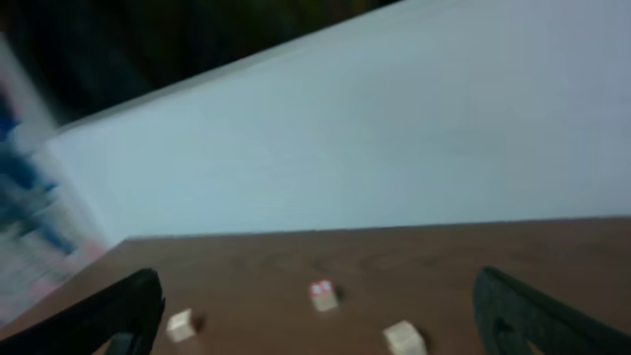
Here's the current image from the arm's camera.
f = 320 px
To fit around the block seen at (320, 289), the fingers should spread 1.4 inches.
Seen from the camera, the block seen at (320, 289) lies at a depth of 18.9 inches.
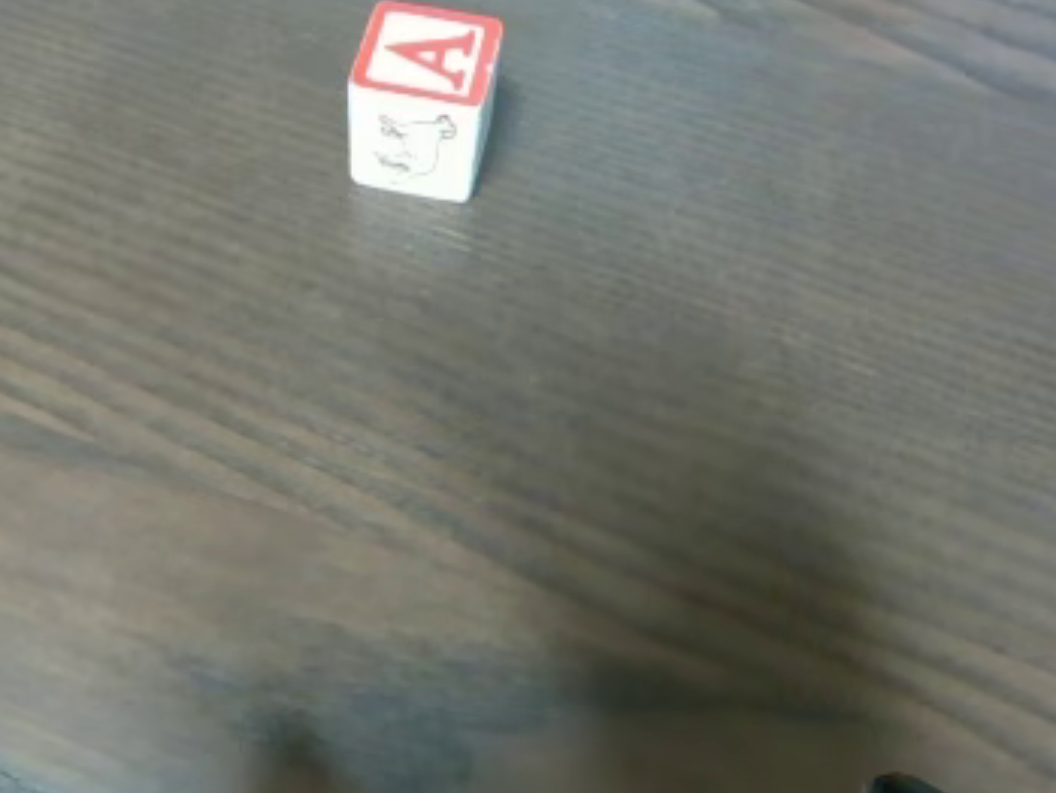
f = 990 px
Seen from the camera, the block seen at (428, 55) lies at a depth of 8.7 inches.
